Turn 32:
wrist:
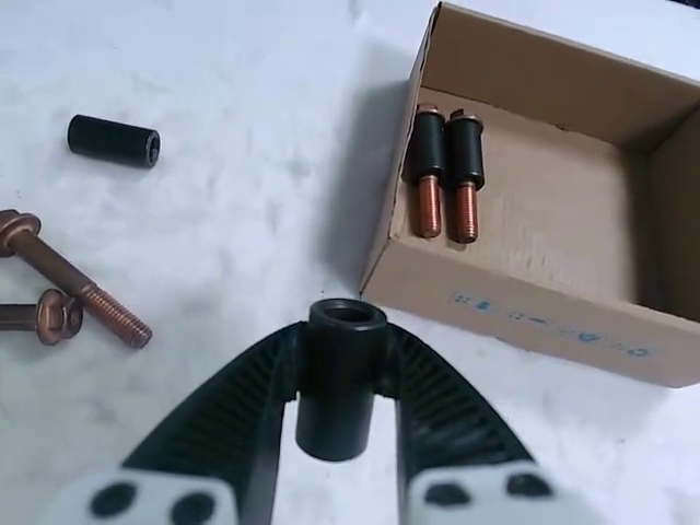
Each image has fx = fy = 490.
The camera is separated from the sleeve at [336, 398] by 12.1 cm.
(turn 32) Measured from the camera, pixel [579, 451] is 20.0 cm away.
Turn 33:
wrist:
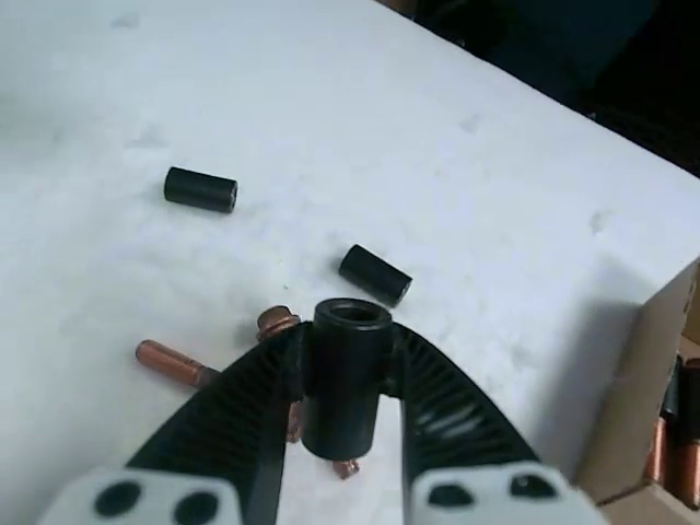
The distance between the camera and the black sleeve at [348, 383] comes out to 11.9 cm.
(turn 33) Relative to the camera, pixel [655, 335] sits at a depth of 23.0 cm.
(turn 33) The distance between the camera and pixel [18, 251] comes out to 21.9 cm.
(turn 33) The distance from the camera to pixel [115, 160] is 26.7 cm.
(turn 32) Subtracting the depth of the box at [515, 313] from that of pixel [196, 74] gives 5.7 cm.
